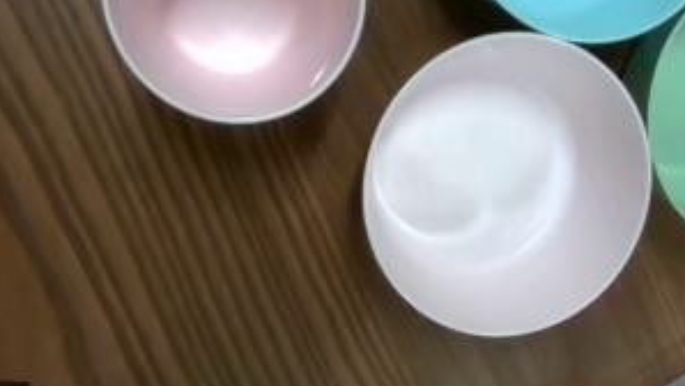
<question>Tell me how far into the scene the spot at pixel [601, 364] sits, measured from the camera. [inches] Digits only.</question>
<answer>14.1</answer>
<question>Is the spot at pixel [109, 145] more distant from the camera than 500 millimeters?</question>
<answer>nope</answer>
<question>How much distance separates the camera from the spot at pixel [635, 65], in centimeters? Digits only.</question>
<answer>31.2</answer>
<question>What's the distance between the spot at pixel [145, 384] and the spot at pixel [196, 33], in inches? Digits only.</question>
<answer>5.8</answer>
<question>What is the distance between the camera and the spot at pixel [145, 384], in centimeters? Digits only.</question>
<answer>32.3</answer>
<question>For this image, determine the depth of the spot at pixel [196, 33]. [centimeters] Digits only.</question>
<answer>29.7</answer>
